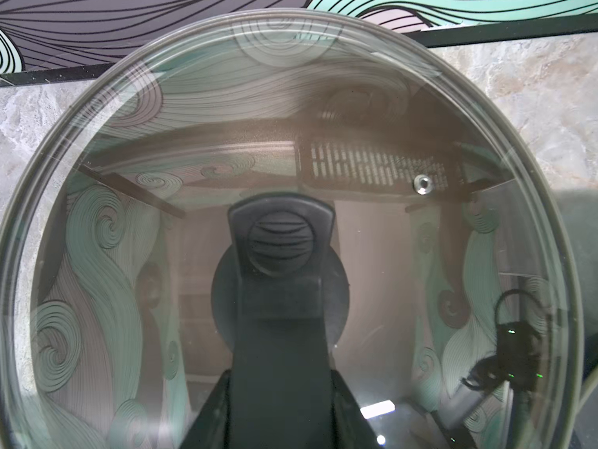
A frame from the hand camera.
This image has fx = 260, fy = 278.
How far off is point (x=482, y=9) from whoever took this picture? Tell me briefly.

From the lens, point (x=482, y=9) is about 12.0 inches away.

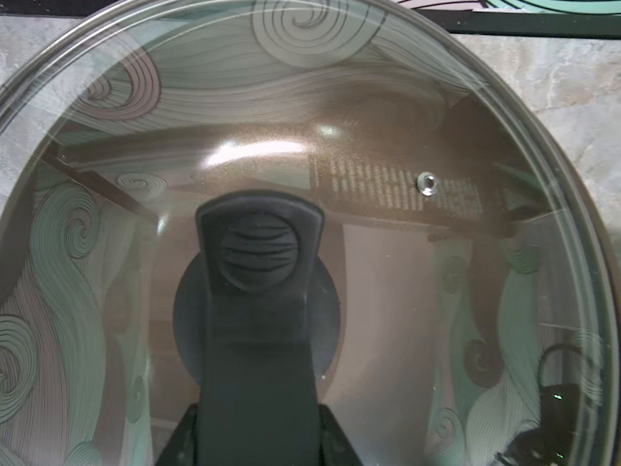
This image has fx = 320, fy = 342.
How far off is point (x=125, y=15) from whoever took this picture? Tell me briefly.

From the lens, point (x=125, y=15) is about 5.4 inches away.

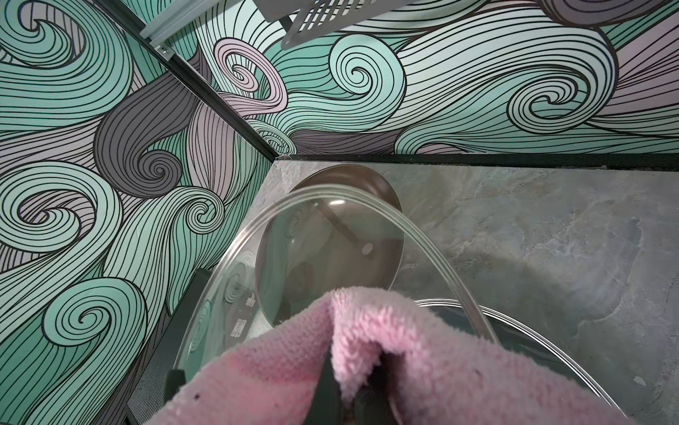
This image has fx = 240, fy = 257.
How far off is point (x=276, y=174) from whoever took this picture? Tell me briefly.

From the lens, point (x=276, y=174) is about 29.0 inches away.

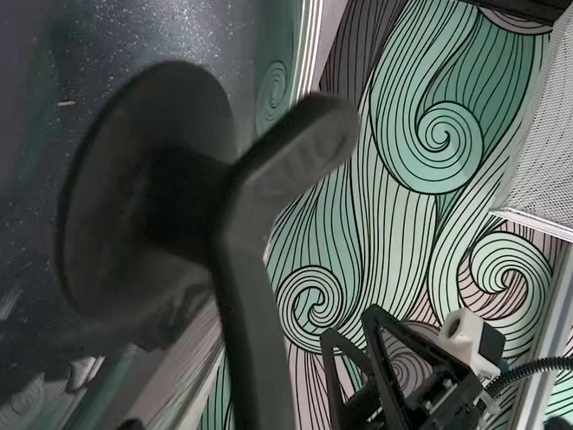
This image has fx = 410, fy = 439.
How far off is point (x=359, y=28) from whoever took this picture? Tell me briefly.

From the lens, point (x=359, y=28) is about 24.1 inches away.

